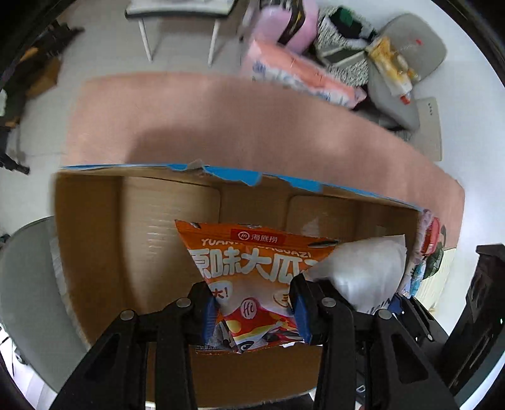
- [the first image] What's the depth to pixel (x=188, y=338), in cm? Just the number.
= 6.0
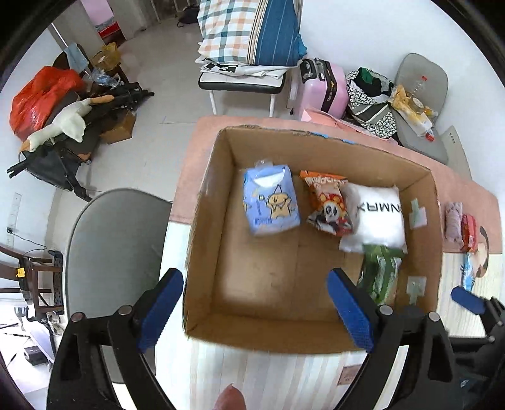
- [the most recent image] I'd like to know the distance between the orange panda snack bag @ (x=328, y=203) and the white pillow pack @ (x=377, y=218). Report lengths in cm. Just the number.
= 8.0
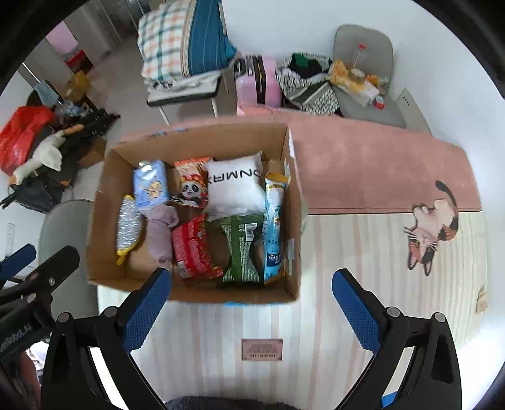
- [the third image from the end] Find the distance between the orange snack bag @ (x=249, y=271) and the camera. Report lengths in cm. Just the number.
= 9.1
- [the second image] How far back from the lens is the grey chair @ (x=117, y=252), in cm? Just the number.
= 25.4
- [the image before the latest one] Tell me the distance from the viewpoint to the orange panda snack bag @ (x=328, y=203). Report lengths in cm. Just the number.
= 27.2
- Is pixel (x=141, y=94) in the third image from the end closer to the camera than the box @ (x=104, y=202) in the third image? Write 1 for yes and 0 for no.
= 1
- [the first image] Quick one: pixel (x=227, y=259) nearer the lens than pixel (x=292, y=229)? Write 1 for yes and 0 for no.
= 1
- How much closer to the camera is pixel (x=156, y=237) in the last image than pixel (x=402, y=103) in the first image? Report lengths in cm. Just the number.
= 32.9
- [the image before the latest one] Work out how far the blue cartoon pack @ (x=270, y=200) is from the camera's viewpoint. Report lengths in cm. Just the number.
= 28.6
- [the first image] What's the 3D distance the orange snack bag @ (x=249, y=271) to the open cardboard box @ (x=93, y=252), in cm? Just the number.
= 13.7
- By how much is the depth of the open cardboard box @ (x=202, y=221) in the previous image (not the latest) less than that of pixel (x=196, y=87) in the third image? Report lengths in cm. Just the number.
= 63.4
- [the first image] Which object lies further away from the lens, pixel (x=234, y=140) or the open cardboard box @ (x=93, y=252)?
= pixel (x=234, y=140)
